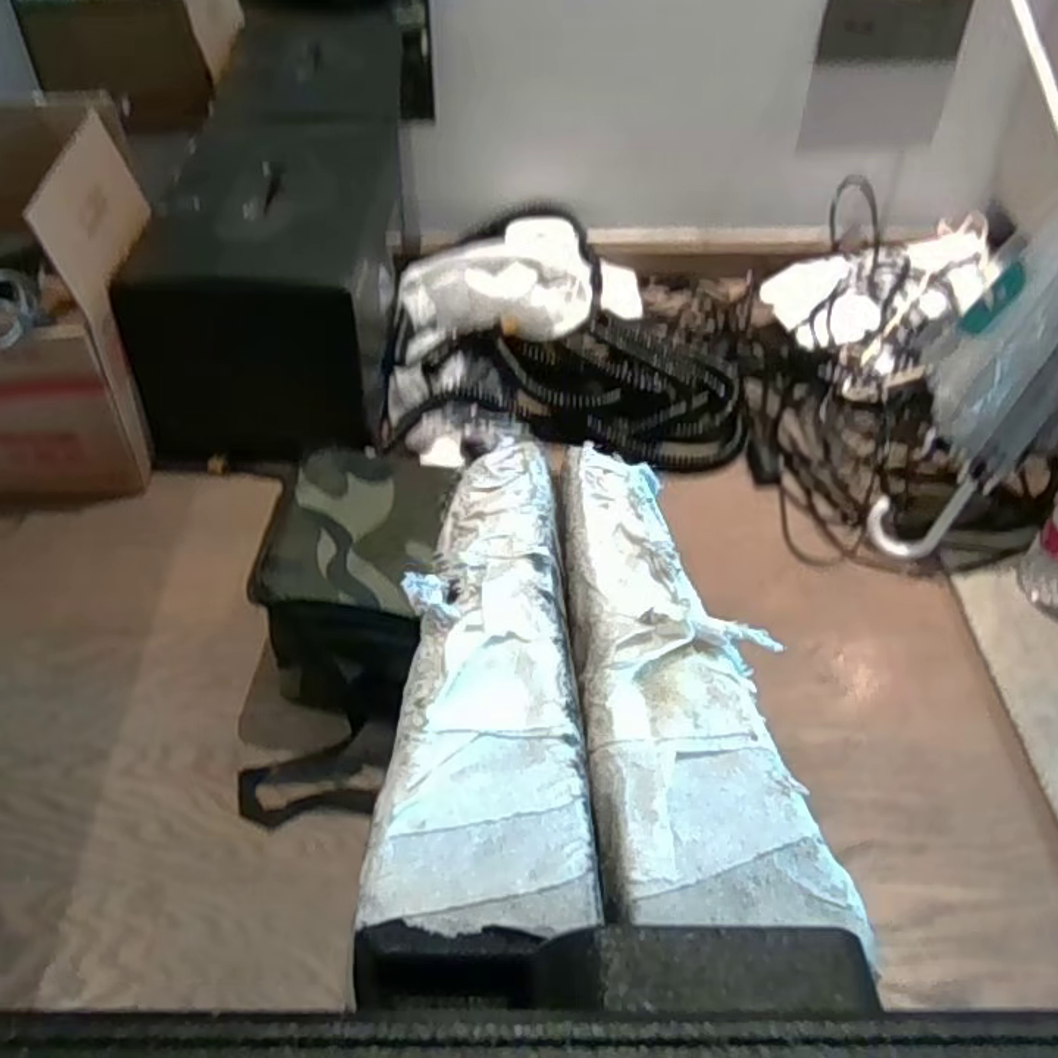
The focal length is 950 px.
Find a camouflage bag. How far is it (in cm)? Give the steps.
Position in the image: (353, 534)
Edge pixels: (281, 824), (371, 455)
Span in pixels = sqrt((371 - 281)^2 + (824 - 455)^2) = 380 px
True span: about 33.2 cm
Depth = focal length * true span / span in pixels = 950 * 33.2 / 380 = 83.0 cm
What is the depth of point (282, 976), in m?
0.733
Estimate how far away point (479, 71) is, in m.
1.175
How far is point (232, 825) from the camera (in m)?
0.816
